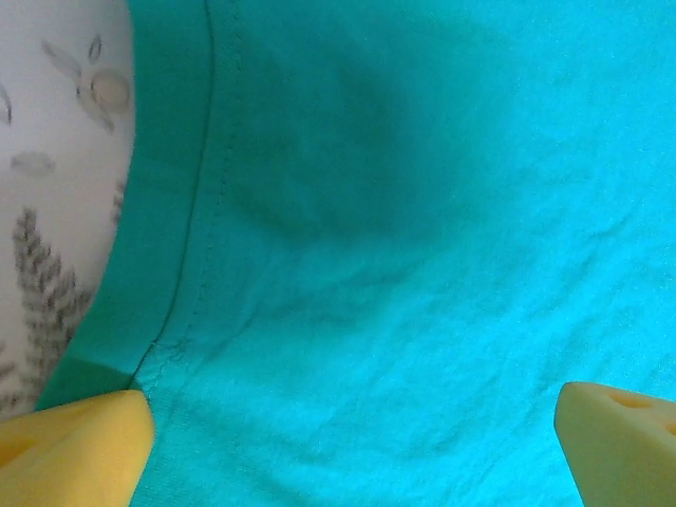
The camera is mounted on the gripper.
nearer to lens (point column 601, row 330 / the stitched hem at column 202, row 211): stitched hem at column 202, row 211
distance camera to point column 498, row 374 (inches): 6.0
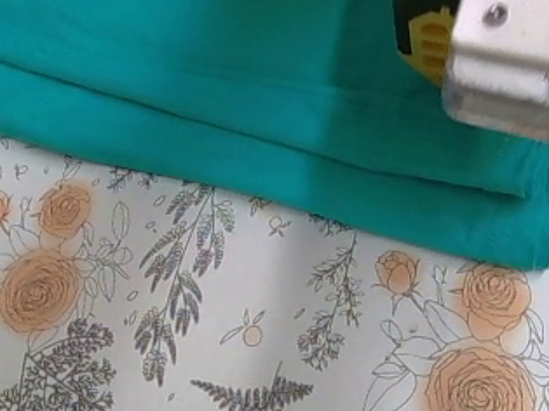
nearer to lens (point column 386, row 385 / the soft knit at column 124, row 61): point column 386, row 385
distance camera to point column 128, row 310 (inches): 11.7
